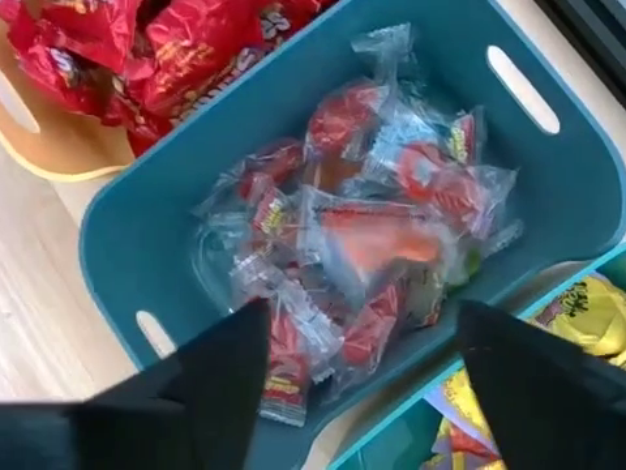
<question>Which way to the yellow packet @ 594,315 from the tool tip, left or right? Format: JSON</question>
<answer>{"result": "right"}</answer>
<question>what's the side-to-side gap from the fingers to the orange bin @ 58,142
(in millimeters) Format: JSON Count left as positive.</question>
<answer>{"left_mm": 146}</answer>
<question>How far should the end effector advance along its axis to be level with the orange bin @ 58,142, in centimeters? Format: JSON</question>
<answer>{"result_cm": 12}</answer>
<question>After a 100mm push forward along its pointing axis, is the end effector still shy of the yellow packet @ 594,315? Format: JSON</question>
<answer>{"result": false}</answer>
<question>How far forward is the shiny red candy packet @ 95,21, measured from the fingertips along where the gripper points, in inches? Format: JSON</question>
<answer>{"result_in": 5}</answer>
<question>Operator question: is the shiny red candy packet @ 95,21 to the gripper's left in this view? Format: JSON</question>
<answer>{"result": true}</answer>
